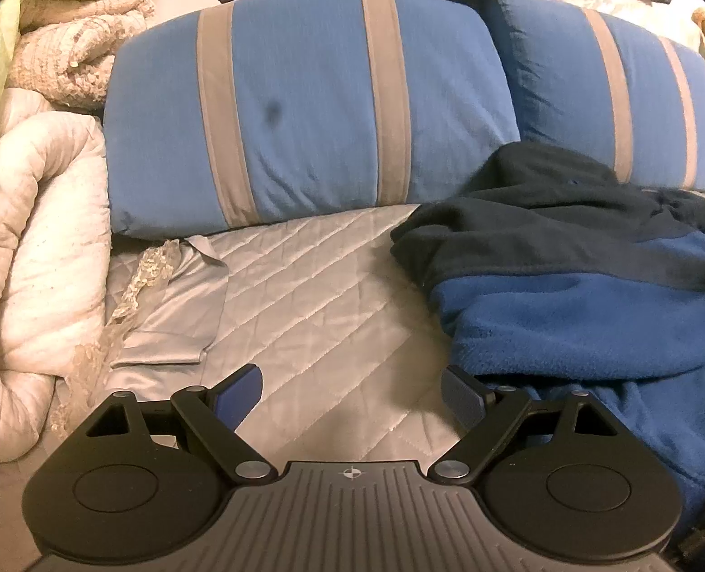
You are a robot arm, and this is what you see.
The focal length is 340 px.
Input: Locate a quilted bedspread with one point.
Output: [310, 309]
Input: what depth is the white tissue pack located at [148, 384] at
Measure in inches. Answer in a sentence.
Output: No white tissue pack in view, so I can't say.
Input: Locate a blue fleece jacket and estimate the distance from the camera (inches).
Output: [558, 309], 7.8 inches
